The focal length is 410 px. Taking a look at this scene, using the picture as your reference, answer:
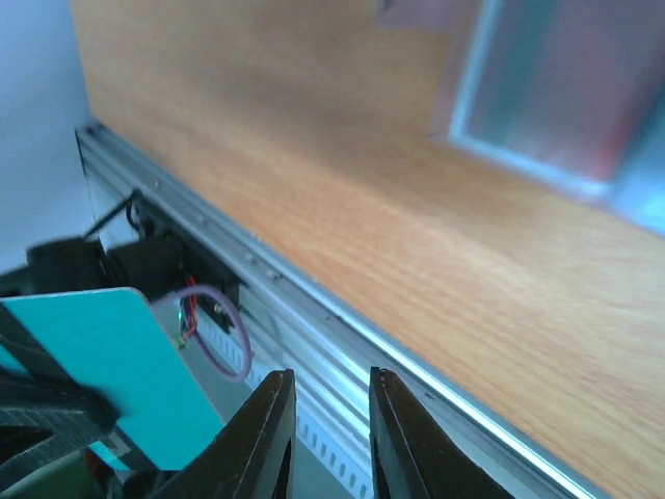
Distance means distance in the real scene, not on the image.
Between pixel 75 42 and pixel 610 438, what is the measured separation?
672 millimetres

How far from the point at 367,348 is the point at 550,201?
0.159 metres

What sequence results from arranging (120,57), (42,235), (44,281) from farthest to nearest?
1. (42,235)
2. (120,57)
3. (44,281)

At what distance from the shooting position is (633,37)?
117 mm

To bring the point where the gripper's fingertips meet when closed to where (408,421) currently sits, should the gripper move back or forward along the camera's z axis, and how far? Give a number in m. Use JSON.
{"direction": "back", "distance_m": 0.027}

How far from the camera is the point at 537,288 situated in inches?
6.61

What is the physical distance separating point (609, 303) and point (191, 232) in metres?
0.341

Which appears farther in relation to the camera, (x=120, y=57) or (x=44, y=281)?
(x=120, y=57)

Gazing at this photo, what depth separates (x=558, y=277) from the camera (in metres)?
0.161

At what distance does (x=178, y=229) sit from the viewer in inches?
16.01

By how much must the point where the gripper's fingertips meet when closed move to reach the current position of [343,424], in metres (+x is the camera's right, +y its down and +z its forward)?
(0.010, 0.098, 0.207)

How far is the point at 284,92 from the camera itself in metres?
0.243

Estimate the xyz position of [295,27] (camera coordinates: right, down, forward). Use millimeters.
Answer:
(-18, -119, 220)

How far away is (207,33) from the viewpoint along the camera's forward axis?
0.281 metres

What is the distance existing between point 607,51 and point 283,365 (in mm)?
298

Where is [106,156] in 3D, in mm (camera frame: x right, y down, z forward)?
(-284, -115, 516)

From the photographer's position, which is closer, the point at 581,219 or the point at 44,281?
the point at 581,219

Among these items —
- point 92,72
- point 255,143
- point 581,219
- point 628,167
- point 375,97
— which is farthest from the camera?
point 92,72

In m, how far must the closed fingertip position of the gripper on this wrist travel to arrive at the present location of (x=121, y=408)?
0.068

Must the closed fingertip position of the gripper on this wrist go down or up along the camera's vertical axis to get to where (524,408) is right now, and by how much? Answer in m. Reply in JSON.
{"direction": "down", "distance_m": 0.042}

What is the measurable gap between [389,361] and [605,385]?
0.130m

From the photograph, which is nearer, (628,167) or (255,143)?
(628,167)

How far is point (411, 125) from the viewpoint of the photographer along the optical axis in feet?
0.615

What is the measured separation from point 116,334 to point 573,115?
0.497 ft

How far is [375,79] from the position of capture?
0.194 metres

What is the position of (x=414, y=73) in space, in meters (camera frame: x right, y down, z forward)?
(0.037, -0.076, 0.178)

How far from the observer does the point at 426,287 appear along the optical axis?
8.29 inches
